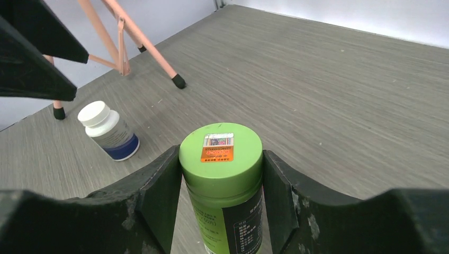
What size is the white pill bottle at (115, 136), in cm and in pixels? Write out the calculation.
Real size ≈ 9.5 cm
Opposite edges: (85, 106), (133, 154)
Apparent size = √((133 - 85)² + (154 - 106)²) = 68 px
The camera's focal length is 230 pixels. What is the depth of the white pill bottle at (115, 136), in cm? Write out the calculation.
Distance = focal length × real size / apparent size = 230 × 9.5 / 68 = 32.1 cm
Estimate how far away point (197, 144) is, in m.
0.14
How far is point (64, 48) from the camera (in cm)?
23.0
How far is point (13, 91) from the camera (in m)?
0.15
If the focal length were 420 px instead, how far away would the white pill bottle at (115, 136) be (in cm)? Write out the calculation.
Distance = focal length × real size / apparent size = 420 × 9.5 / 68 = 58.7 cm
